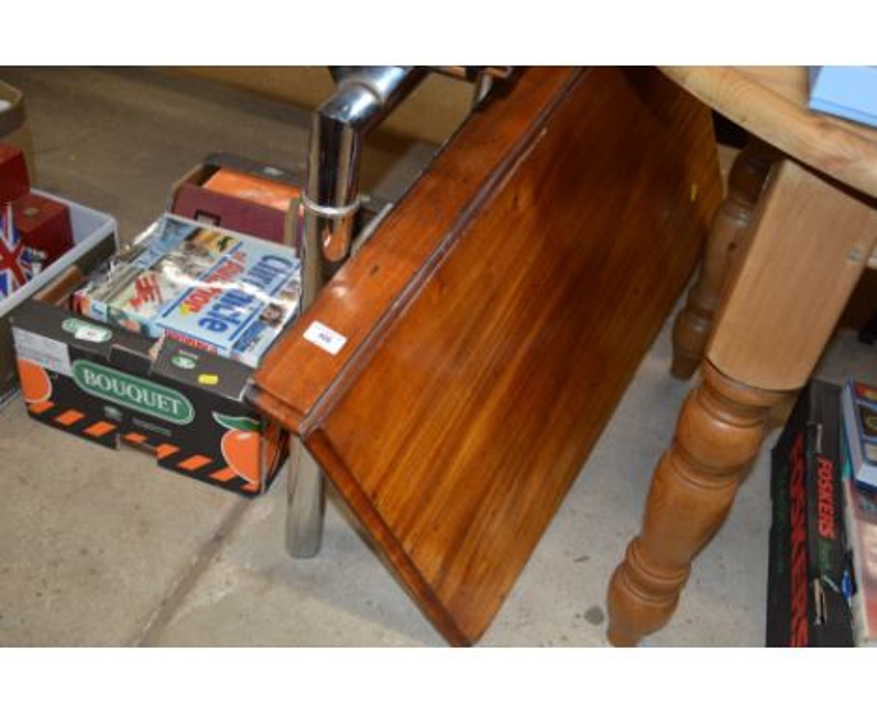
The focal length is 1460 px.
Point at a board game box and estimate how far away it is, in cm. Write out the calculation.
Location: (197, 289)
Edge pixels: (79, 289), (298, 294)
Span in the image = √((298 − 79)² + (294 − 289)²) = 219 px
Physical span ≈ 32.8 cm
Distance = focal length × physical span ÷ span in the image = 1460 × 32.8 ÷ 219 = 218.7 cm
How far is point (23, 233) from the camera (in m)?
2.281
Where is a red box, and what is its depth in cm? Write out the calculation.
Location: (44, 225)
Edge pixels: (23, 197), (62, 253)
Span in the image = √((62 − 23)² + (253 − 197)²) = 68 px
Physical span ≈ 10.9 cm
Distance = focal length × physical span ÷ span in the image = 1460 × 10.9 ÷ 68 = 234.0 cm
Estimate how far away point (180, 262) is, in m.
2.227
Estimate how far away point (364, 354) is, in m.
1.657
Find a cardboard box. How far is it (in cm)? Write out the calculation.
Location: (163, 369)
Edge pixels: (111, 444), (287, 175)
Span in the image = √((287 − 111)² + (444 − 175)²) = 321 px
Physical span ≈ 46.5 cm
Distance = focal length × physical span ÷ span in the image = 1460 × 46.5 ÷ 321 = 211.5 cm
